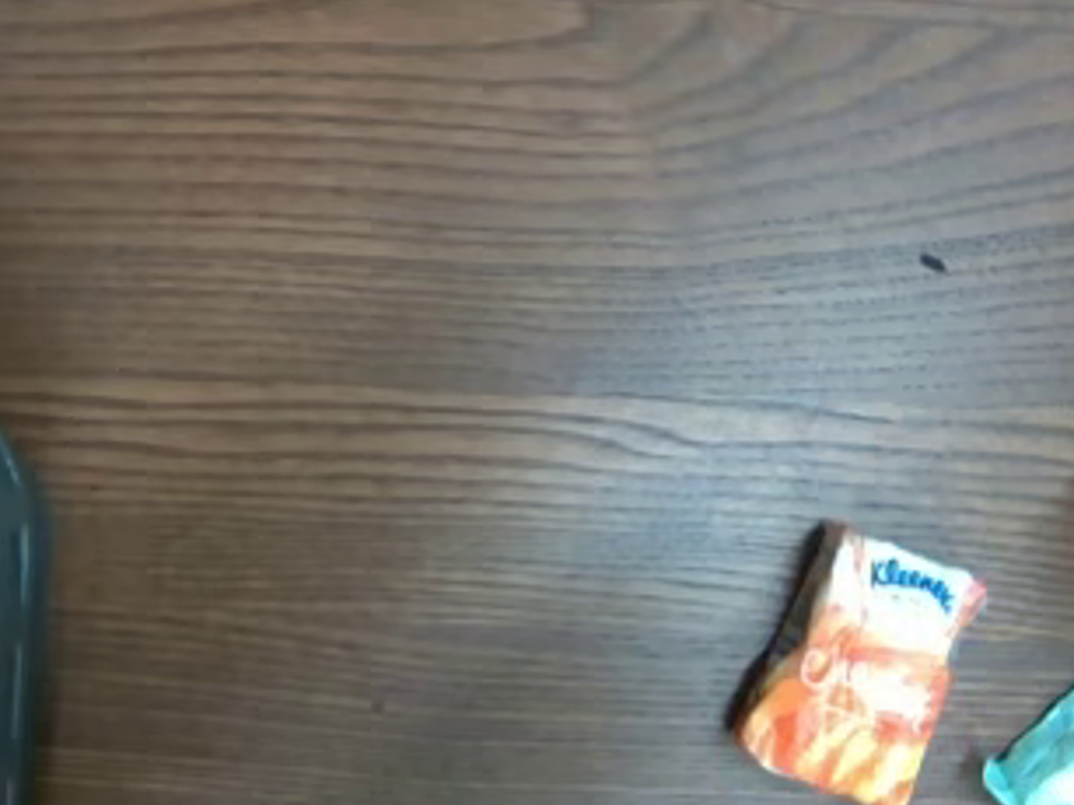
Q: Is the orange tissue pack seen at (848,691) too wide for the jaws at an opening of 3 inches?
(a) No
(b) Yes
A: (a) No
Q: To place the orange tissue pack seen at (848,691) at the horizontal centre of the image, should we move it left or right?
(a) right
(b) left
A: (b) left
